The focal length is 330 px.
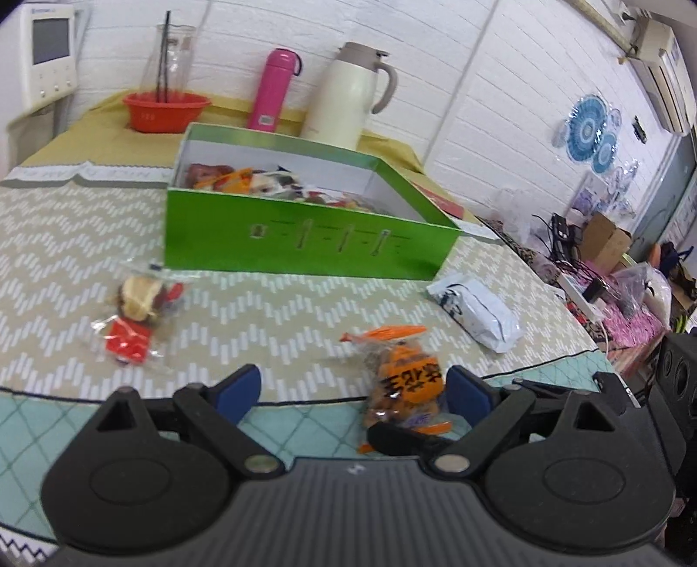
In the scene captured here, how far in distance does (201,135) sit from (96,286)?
0.243 meters

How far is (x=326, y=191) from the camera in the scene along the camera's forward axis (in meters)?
0.453

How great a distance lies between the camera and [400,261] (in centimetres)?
31.8

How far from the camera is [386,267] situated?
0.316 metres

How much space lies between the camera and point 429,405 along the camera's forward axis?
18.8 centimetres

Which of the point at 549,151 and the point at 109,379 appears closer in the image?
the point at 109,379

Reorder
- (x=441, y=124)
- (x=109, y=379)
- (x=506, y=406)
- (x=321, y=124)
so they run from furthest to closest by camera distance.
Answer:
(x=441, y=124) → (x=321, y=124) → (x=109, y=379) → (x=506, y=406)

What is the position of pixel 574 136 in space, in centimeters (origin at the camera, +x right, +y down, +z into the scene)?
(84.8, -60.3, 96.4)

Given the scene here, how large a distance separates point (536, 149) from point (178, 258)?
1169 mm

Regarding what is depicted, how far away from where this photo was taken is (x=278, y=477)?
5.5cm

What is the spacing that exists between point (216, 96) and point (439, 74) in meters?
0.557

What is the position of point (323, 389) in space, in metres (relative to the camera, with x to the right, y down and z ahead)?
(-0.022, 0.063, 0.200)

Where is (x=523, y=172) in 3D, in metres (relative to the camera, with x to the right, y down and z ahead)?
(0.593, -0.424, 1.013)

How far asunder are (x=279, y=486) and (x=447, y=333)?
10.25 inches

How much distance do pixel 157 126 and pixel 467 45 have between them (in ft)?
2.542

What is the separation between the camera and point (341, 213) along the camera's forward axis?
253 millimetres

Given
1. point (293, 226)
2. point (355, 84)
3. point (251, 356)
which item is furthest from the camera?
point (355, 84)

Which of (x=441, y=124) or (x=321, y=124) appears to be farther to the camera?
(x=441, y=124)

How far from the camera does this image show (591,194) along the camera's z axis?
1.218 m

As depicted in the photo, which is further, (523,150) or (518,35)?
(523,150)

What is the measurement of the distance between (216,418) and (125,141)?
535 mm

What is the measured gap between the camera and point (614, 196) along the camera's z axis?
4.253ft

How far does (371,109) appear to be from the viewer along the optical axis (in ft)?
2.037
